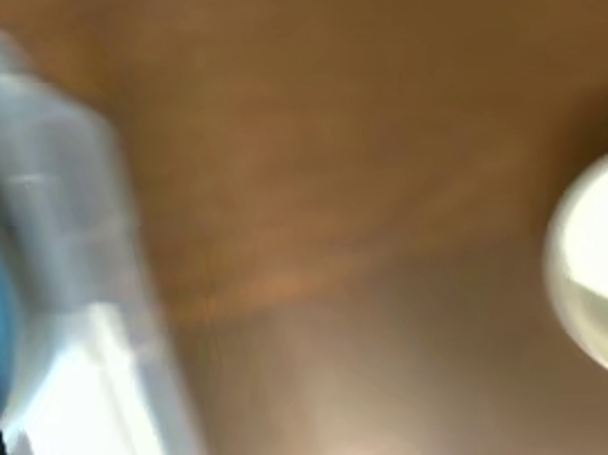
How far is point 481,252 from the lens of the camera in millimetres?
403

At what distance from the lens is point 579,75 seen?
391mm

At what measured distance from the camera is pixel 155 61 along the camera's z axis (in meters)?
0.426

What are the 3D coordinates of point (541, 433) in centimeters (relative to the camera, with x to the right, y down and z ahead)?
(13.3, 11.5, 40.3)

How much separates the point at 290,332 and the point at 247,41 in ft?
0.556

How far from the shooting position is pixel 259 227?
0.422 m

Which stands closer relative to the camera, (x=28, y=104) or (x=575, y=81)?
(x=575, y=81)

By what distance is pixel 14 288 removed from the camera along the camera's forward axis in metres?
0.344

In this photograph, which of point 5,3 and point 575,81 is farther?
point 5,3

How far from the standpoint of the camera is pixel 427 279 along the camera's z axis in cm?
40.8

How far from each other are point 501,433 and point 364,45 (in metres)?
0.231

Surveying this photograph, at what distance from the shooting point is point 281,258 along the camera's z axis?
1.380ft

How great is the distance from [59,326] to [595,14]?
0.351 metres

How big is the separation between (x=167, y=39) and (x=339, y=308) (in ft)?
0.608

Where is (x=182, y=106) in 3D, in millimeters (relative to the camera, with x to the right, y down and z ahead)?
(-70, -71, 425)

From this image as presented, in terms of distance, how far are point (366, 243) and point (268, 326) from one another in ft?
0.244

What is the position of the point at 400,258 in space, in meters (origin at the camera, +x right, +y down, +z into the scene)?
(0.055, 0.017, 0.410)

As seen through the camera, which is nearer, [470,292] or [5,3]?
[470,292]

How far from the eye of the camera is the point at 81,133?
17.11 inches

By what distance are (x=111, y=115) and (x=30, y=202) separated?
70mm

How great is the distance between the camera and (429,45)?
40.2 cm
